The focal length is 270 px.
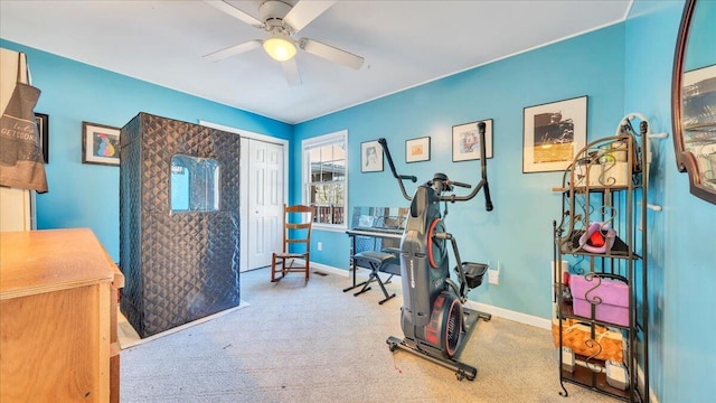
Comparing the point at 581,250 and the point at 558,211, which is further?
the point at 558,211

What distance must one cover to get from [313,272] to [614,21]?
4146mm

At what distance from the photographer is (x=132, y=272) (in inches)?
90.2

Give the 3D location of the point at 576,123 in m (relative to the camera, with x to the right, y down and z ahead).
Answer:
(1.80, -0.64, 2.23)

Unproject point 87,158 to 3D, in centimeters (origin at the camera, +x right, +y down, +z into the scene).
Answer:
(-276, -44, 276)

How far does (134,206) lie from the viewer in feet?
7.38

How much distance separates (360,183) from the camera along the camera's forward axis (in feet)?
12.5

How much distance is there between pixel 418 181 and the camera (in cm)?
320

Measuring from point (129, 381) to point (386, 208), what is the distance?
8.97 ft

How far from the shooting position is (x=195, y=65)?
2746mm

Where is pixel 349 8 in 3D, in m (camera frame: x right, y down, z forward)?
(-0.06, -1.37, 1.92)

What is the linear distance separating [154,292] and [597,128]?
3810 mm

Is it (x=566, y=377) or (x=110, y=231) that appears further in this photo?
(x=110, y=231)

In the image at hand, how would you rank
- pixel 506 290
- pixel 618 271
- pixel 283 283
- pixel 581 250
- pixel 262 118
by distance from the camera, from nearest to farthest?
pixel 581 250 → pixel 618 271 → pixel 506 290 → pixel 283 283 → pixel 262 118

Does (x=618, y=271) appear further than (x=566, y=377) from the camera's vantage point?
Yes

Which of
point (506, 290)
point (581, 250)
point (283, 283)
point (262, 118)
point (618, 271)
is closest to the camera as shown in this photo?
point (581, 250)

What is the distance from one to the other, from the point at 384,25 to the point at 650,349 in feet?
8.86

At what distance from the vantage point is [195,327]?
235 centimetres

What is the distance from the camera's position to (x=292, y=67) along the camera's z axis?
2162 mm

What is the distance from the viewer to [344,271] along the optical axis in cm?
399

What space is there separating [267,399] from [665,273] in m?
2.18

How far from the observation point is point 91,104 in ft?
9.04

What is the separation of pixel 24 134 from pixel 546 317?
3784 millimetres
